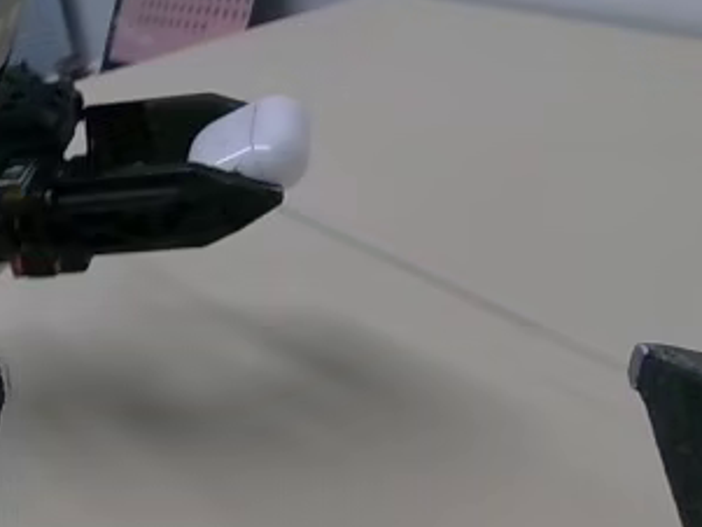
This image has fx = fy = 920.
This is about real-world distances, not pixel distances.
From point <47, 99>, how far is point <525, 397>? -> 8.2 in.
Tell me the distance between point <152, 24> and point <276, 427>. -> 34.5 in.
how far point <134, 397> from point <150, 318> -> 2.5 in.
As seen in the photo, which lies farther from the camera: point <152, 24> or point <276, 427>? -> Point <152, 24>.
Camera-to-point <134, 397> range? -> 14.5 in.
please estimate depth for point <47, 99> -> 12.4 in.
